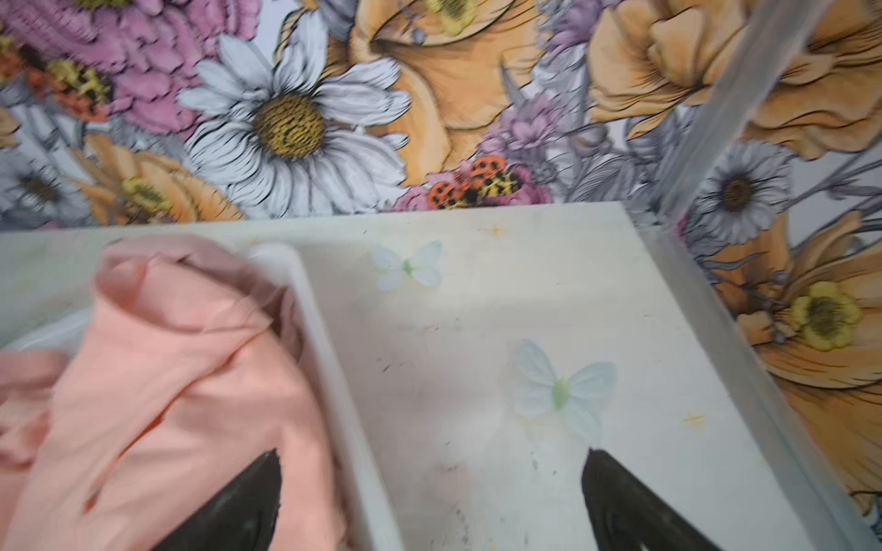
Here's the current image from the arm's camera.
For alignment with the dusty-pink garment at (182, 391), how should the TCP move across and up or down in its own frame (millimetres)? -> 161 to the left / 58 down
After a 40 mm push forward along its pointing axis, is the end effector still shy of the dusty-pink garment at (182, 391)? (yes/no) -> yes
